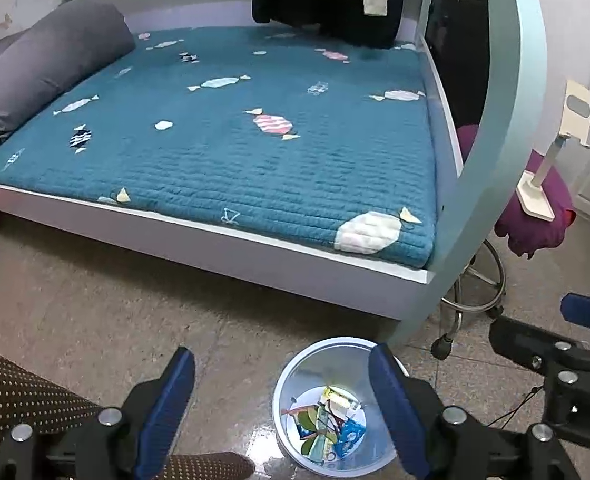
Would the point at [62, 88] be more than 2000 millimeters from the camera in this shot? No
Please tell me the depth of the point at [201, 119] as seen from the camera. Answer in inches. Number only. 27.0
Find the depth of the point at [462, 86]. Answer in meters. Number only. 0.882
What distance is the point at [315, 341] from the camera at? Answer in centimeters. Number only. 80.9
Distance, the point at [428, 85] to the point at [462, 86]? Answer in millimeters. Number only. 202
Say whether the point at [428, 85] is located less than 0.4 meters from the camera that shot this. No
